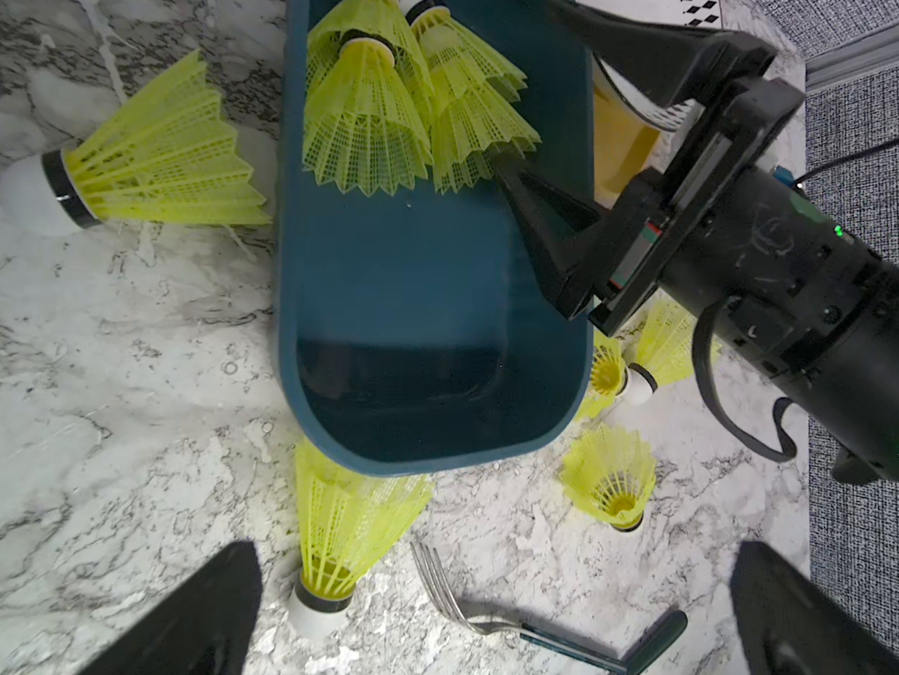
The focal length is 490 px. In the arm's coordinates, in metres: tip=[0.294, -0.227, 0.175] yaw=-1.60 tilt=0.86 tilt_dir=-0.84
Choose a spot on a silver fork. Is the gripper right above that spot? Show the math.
Silver fork: at (426, 559)
Spot straight below the gripper: (254, 431)
Gap right in the image ≈ 0.087 m
Gap up in the image ≈ -0.073 m
Image right, in the arm's axes = (cos(yaw), sin(yaw)) = (cos(-1.60), sin(-1.60)) = (-0.029, -1.000)
Image up, in the arm's axes = (-sin(yaw), cos(yaw)) = (1.000, -0.029)
Move = gap right × image right + gap up × image up = 0.087 × (-0.029, -1.000) + (-0.073) × (1.000, -0.029) = (-0.076, -0.085) m
New position = tip + move = (0.294, -0.227) + (-0.076, -0.085) = (0.218, -0.312) m
Distance to move = √((-0.076)² + (-0.085)²) = 0.114 m
Lined up (within 0.02 m)? 0.114 ≥ 0.02, so no
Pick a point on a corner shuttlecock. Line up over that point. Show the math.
Corner shuttlecock: at (474, 81)
Spot straight below the gripper: (254, 431)
Gap right in the image ≈ 0.080 m
Gap up in the image ≈ 0.156 m
Image right, in the arm's axes = (cos(yaw), sin(yaw)) = (cos(-1.60), sin(-1.60)) = (-0.029, -1.000)
Image up, in the arm's axes = (-sin(yaw), cos(yaw)) = (1.000, -0.029)
Move = gap right × image right + gap up × image up = 0.080 × (-0.029, -1.000) + 0.156 × (1.000, -0.029) = (0.154, -0.085) m
New position = tip + move = (0.294, -0.227) + (0.154, -0.085) = (0.448, -0.312) m
Distance to move = √(0.154² + (-0.085)²) = 0.176 m
Lined up before the move (within 0.02 m)? 0.176 ≥ 0.02, so no
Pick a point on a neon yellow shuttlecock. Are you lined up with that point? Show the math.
Neon yellow shuttlecock: at (610, 465)
Spot straight below the gripper: (254, 431)
Gap right in the image ≈ 0.217 m
Gap up in the image ≈ -0.044 m
Image right, in the arm's axes = (cos(yaw), sin(yaw)) = (cos(-1.60), sin(-1.60)) = (-0.029, -1.000)
Image up, in the arm's axes = (-sin(yaw), cos(yaw)) = (1.000, -0.029)
Move = gap right × image right + gap up × image up = 0.217 × (-0.029, -1.000) + (-0.044) × (1.000, -0.029) = (-0.050, -0.216) m
New position = tip + move = (0.294, -0.227) + (-0.050, -0.216) = (0.244, -0.443) m
Distance to move = √((-0.050)² + (-0.216)²) = 0.222 m
Lined up (within 0.02 m)? 0.222 ≥ 0.02, so no
